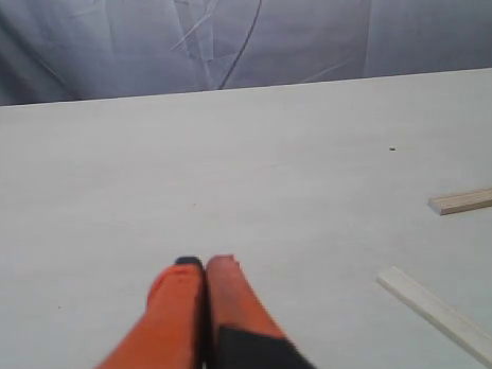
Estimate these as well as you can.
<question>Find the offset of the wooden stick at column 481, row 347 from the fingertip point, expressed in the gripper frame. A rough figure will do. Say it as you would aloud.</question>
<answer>right: seventeen centimetres, then down: sixteen centimetres, then forward: sixteen centimetres</answer>
